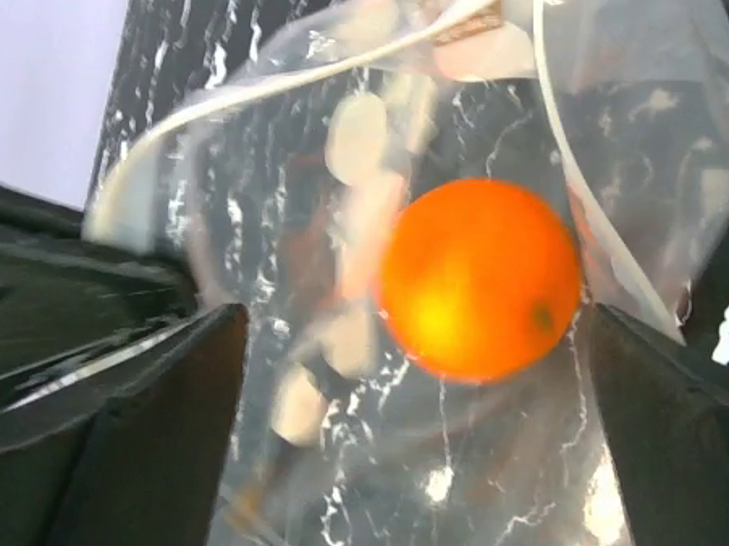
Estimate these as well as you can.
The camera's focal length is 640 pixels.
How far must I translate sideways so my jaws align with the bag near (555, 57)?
Probably 6.9 centimeters right.
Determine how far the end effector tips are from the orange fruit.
About 7.1 centimeters.
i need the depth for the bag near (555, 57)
About 32.1 centimeters from the camera.
